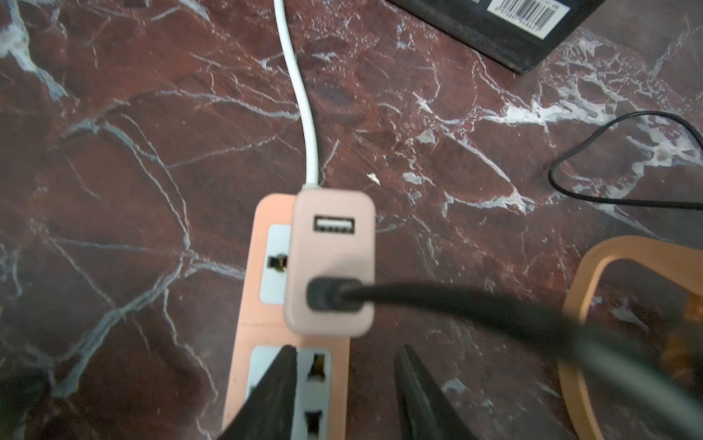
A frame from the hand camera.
Query: how far ahead of the gripper tips is the power strip at (264, 333) along its axis
Result: 1.1 cm
Query: lateral delta fingertips to the power strip at (264, 333)
Result: 3.5 cm to the left
Query: How far left or right should I steer the arm to line up with the plug at (333, 225)?
Result: 0.4 cm to the left
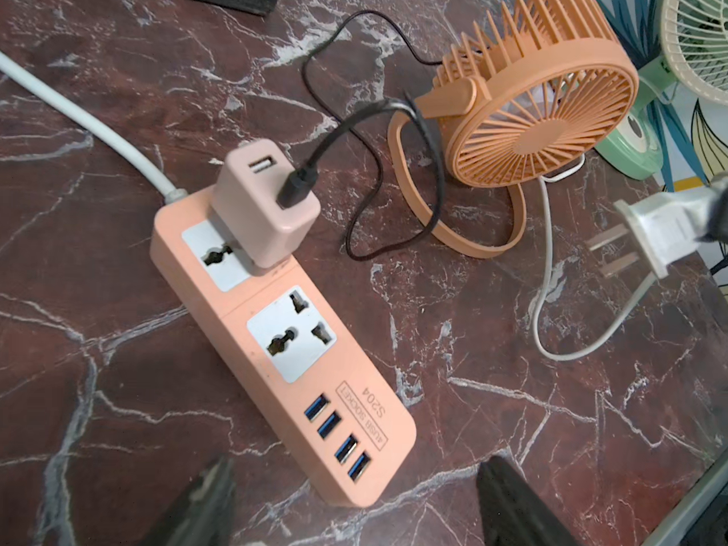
Query: how far ahead of the gripper tips is the plug at (270, 228) along its axis
Result: 8.0 cm
Query: lateral delta fingertips to the power strip at (312, 381)
Result: 1.9 cm to the left
Query: How far left or right should I steer the arm to line up with the plug at (270, 228)?
Result: 3.4 cm to the left
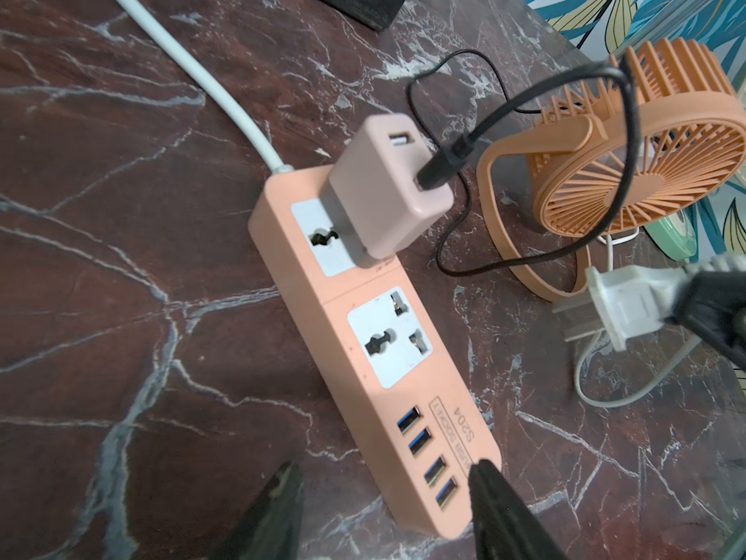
Query: how far ahead of the gripper tips is the plug at (391, 211) along its axis
Result: 5.6 cm
Query: lateral delta fingertips to the power strip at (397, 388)
Result: 0.6 cm to the right
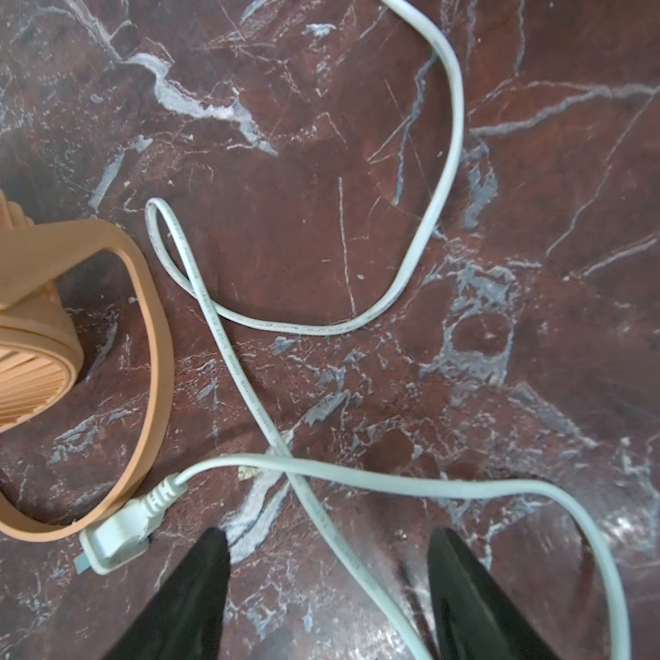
Query: how far ahead of the gripper tips is the white plug along its axis
Result: 4.1 cm
Query: lateral delta fingertips to the white plug
Result: 8.9 cm to the left
